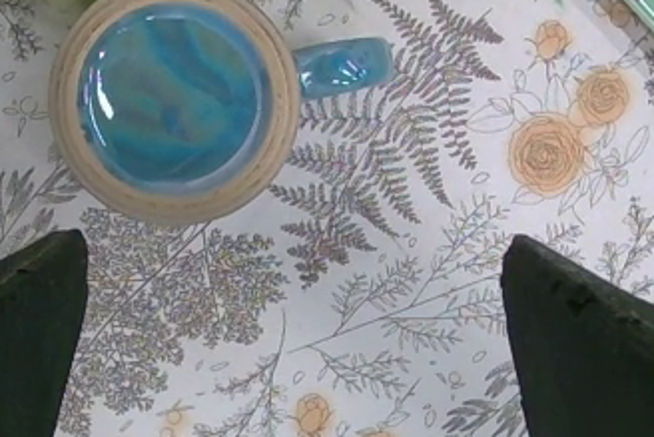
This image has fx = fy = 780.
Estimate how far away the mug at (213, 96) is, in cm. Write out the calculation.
Real size ~ 7.8 cm
Edge pixels: (171, 223), (246, 0)
Size in the image = sqrt((246 - 171)**2 + (223 - 0)**2) = 235 px
Distance = focal length * real size / size in the image = 780 * 7.8 / 235 = 25.9 cm
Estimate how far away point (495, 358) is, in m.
0.392
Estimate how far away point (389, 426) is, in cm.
38.8
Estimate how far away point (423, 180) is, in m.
0.384
